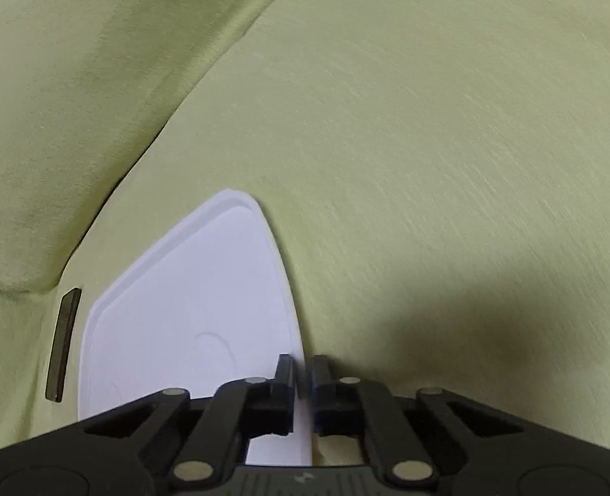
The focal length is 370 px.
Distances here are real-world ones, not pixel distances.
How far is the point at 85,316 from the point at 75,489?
0.433 metres

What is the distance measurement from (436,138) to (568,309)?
0.344 feet

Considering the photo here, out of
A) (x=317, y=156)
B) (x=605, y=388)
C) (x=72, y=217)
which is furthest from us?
(x=72, y=217)

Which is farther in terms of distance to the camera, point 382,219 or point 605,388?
point 382,219

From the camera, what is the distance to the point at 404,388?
0.136 meters

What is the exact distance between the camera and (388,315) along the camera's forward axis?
154 millimetres

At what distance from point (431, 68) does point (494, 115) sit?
6.0 centimetres

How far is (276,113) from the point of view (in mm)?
282

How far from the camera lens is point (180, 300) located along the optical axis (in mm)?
217

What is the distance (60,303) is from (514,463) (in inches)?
26.17

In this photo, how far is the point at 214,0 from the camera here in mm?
394

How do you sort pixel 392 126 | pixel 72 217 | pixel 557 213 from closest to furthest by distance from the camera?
1. pixel 557 213
2. pixel 392 126
3. pixel 72 217

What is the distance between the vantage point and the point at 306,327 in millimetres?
170

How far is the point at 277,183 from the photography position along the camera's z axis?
0.240m

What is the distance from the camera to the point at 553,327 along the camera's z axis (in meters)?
0.110

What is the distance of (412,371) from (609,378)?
3.05 inches

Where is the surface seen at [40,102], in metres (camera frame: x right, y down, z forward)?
(-0.350, -0.202, 0.383)

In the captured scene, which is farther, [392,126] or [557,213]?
[392,126]

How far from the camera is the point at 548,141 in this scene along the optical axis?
0.449 feet

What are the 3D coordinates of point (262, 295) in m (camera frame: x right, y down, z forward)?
(-0.020, 0.023, 0.177)

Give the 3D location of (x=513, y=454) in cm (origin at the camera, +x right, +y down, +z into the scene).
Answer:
(3.9, 3.8, 5.4)

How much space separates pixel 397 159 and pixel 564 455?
160 millimetres

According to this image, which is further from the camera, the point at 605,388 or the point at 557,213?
the point at 557,213
